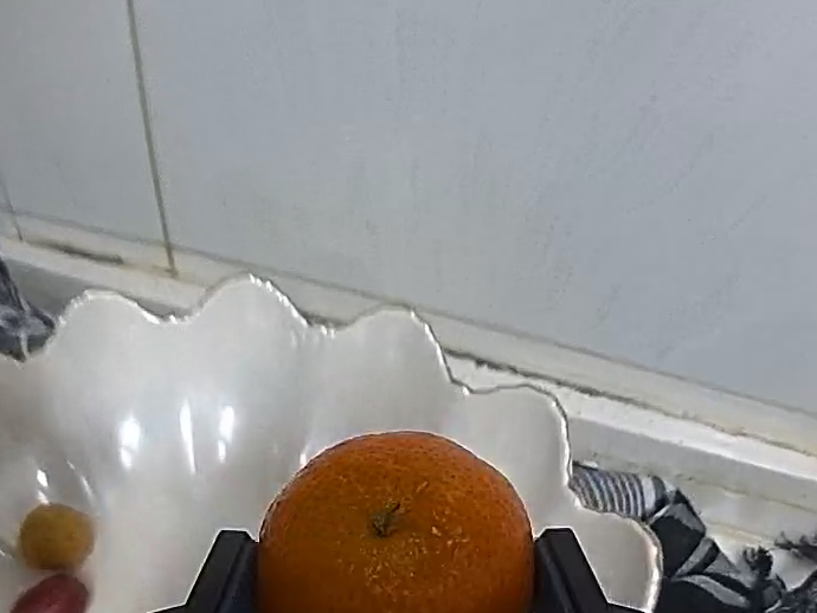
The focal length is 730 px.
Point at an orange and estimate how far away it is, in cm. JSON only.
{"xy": [393, 548], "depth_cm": 10.2}
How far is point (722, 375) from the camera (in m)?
0.26
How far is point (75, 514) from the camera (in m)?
0.25
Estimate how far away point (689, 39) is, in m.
0.18
